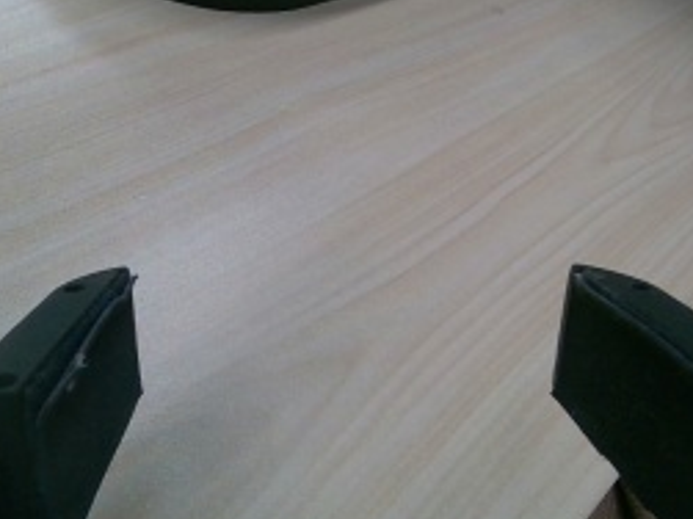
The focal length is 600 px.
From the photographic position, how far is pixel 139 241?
15.5 centimetres

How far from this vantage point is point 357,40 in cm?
22.6

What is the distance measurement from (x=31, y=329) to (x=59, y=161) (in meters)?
0.100

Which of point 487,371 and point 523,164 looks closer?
point 487,371

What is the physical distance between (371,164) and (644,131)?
132mm

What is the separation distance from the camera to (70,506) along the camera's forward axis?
0.070m

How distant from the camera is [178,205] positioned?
16.4 centimetres

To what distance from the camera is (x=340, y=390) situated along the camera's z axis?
0.509 feet

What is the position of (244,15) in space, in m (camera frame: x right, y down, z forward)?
(-0.037, -0.087, 0.212)

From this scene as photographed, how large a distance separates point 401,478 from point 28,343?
10.5 cm

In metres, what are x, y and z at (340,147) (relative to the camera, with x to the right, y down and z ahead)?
(-0.002, -0.036, 0.197)

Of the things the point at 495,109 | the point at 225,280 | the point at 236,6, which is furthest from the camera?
the point at 495,109

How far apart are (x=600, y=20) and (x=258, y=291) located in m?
0.229

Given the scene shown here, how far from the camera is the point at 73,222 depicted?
151mm

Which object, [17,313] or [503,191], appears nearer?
[17,313]

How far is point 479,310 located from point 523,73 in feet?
0.387

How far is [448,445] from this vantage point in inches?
6.25

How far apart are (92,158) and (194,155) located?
0.095ft

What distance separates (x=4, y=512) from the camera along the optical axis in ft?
0.207

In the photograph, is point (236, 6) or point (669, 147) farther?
point (669, 147)

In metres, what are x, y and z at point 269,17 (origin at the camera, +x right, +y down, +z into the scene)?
(-0.028, -0.087, 0.215)

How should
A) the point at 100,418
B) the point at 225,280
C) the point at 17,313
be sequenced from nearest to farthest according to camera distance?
the point at 100,418 < the point at 17,313 < the point at 225,280

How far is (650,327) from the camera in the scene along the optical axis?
82 mm
